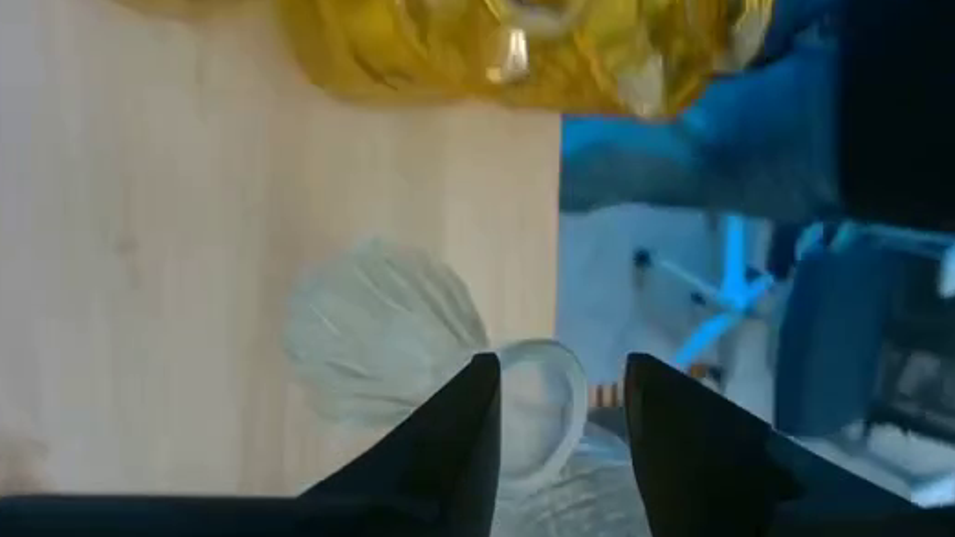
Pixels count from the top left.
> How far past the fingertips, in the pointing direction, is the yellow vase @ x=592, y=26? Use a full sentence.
Measured along the approach axis, the fingertips are short of the yellow vase @ x=592, y=26 by 0.087 m.
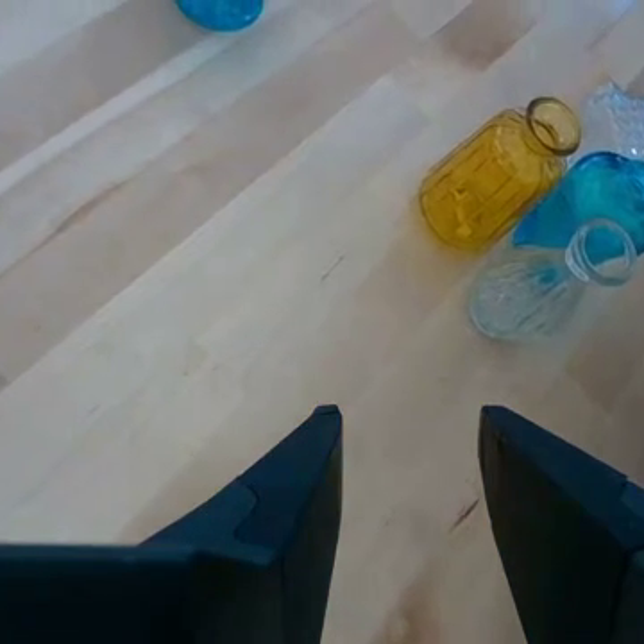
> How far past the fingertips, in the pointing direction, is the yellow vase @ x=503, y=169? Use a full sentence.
Measured along the approach axis, the fingertips are short of the yellow vase @ x=503, y=169 by 0.242 m.
